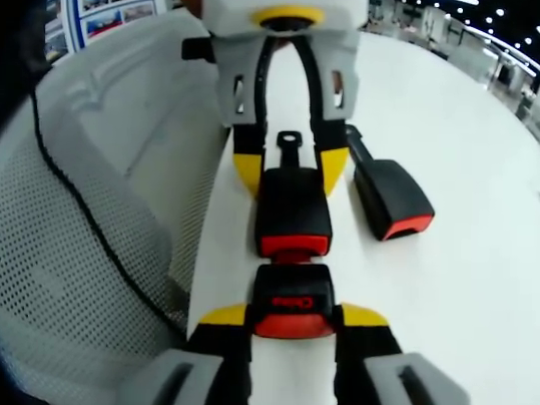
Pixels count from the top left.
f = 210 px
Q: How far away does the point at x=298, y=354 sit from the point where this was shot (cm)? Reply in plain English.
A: From where the picture was taken, the point at x=298, y=354 is about 11.0cm away.
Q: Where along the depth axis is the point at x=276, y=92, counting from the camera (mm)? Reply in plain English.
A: Looking through the camera, the point at x=276, y=92 is about 319mm away.
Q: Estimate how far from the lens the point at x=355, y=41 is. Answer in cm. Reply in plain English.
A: From the lens, the point at x=355, y=41 is about 9.6cm away.
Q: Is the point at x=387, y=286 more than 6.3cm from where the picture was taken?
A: yes
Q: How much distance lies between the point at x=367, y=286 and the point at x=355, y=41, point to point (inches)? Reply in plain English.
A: The point at x=367, y=286 and the point at x=355, y=41 sit about 6.6in from each other.
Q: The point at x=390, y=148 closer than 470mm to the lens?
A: yes
